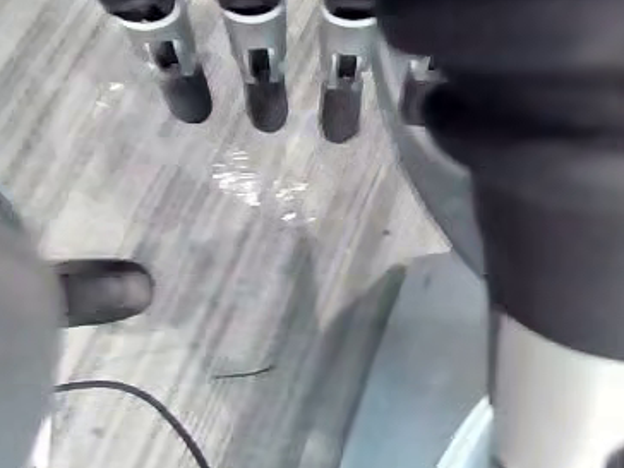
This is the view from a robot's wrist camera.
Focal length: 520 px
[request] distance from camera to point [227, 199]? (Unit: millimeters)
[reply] about 628 mm
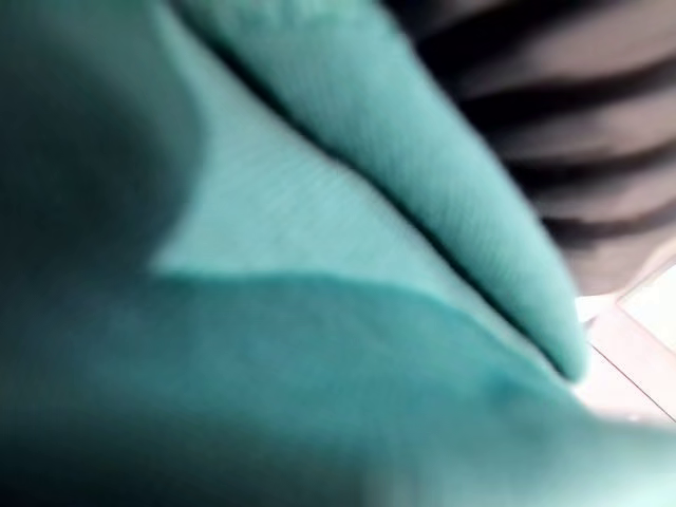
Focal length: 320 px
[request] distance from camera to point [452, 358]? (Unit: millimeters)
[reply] about 61 mm
